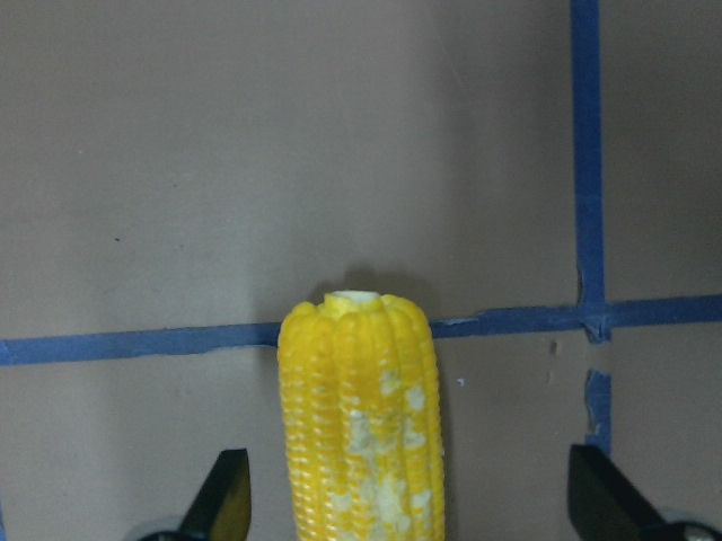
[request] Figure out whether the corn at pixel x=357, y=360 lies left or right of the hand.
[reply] left
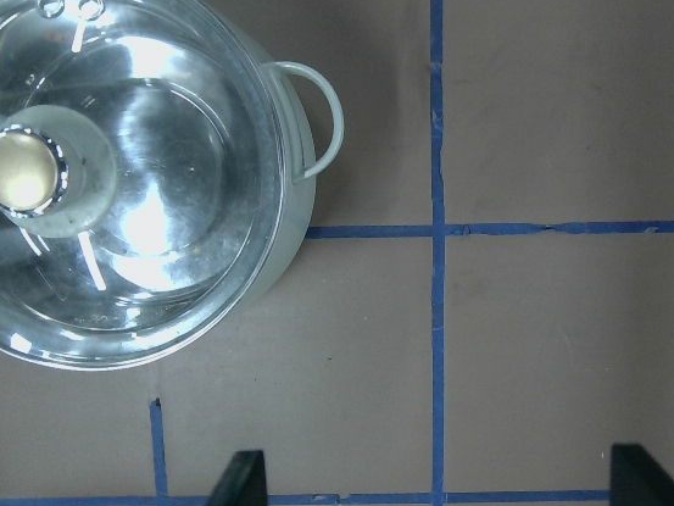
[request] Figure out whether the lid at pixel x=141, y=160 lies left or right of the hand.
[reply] left
